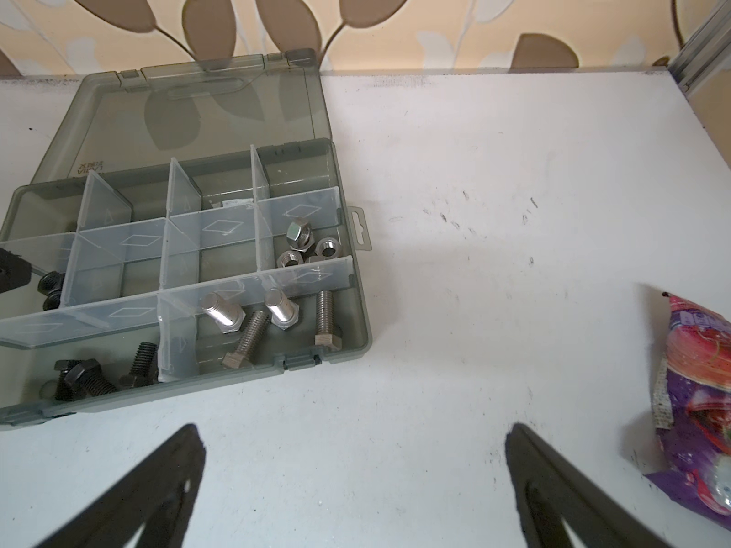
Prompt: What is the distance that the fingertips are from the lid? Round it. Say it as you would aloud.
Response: forty-four centimetres

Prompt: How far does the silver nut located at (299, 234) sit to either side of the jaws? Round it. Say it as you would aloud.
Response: left five centimetres

